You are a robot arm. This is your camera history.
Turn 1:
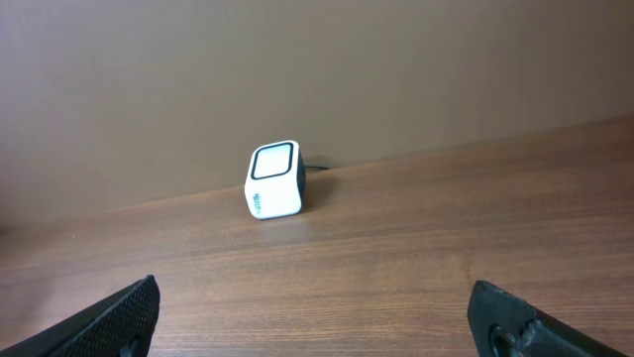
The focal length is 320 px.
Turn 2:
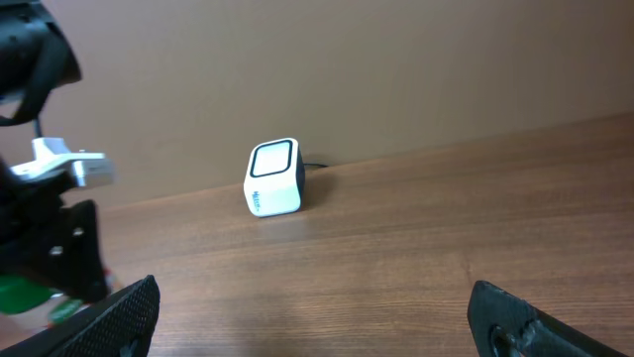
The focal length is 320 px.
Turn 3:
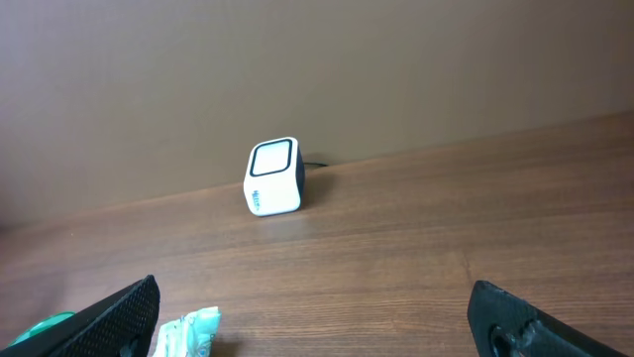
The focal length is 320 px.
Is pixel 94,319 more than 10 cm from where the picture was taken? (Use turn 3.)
Nope.
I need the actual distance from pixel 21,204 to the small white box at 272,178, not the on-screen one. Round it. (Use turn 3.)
75 cm.
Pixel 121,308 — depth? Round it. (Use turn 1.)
8 cm.
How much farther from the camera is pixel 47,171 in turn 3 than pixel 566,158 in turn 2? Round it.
30 cm.
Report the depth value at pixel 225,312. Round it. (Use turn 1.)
36 cm.
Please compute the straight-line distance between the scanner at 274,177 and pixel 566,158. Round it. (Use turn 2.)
42 cm.
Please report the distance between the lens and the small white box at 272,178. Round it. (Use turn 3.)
50 cm.
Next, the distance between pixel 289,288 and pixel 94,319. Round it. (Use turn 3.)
31 cm.
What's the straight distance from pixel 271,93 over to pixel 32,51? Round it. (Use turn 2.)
41 cm.
